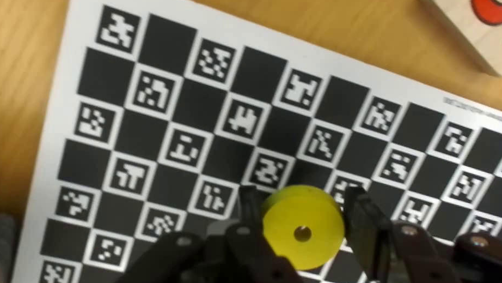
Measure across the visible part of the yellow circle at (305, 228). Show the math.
Actual span ≈ 3.6 cm
Edges: (281, 190), (327, 261)
Span in pixels = sqrt((327 - 281)^2 + (261 - 190)^2) = 85 px
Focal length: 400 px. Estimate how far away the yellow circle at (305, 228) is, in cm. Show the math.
Distance = focal length * actual span / span in pixels = 400 * 3.6 / 85 = 16.9 cm
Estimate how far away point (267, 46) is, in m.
0.166
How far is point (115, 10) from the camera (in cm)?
15.6
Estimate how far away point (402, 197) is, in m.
0.197
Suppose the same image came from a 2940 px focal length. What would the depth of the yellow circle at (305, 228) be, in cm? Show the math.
Distance = focal length * actual span / span in pixels = 2940 * 3.6 / 85 = 124.5 cm
